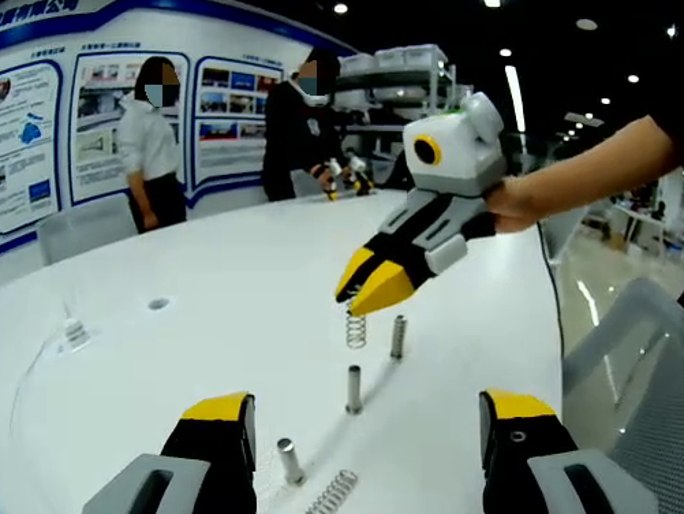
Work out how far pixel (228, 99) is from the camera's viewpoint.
Close to 81.6in.
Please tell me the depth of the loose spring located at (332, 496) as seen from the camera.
The depth is 6.6in.
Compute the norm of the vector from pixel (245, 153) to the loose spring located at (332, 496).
It comes to 104.5in.
